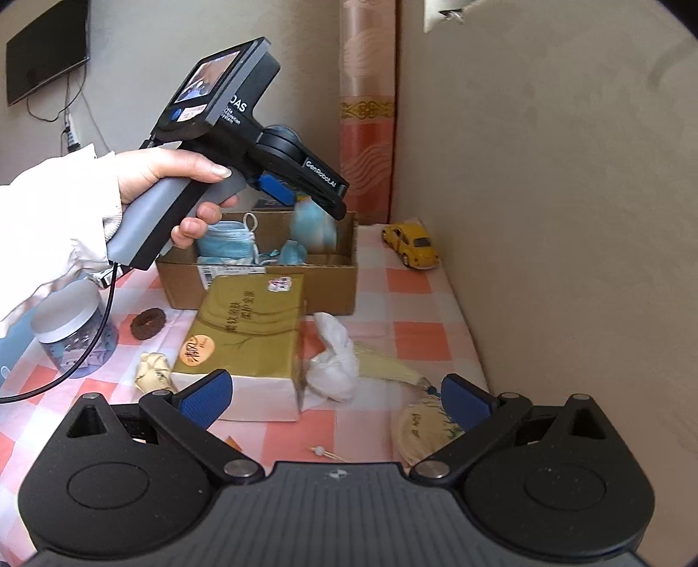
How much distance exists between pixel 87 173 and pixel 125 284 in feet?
1.008

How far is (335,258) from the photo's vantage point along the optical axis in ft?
1.459

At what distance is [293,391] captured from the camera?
0.225 metres

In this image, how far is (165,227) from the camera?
20.8 cm

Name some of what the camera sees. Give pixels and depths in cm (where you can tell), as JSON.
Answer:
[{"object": "cream knotted cloth", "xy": [153, 371], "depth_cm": 25.0}, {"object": "yellow toy car", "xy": [412, 244], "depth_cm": 43.1}, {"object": "clear jar", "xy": [74, 332]}, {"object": "brown scrunchie", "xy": [148, 323], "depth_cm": 32.4}, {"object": "gold tissue pack", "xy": [244, 336], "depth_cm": 24.4}, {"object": "box", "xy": [262, 284], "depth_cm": 30.0}]

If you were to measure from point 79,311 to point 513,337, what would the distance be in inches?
16.44

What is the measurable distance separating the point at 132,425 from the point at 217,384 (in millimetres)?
43

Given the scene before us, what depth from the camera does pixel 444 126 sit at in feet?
1.352

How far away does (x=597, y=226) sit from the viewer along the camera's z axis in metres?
0.143

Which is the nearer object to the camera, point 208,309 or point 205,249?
point 208,309

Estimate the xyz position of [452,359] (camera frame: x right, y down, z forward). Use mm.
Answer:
(110, 60, 303)

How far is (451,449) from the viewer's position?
0.207ft

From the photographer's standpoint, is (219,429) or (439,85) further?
(439,85)

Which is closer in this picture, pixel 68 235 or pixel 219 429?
pixel 68 235

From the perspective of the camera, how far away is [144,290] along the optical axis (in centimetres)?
40.5

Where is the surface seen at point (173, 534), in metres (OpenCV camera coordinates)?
(-0.026, 0.037, 0.036)

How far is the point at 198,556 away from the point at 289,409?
8.33 inches

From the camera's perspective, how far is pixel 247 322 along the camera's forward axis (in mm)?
257
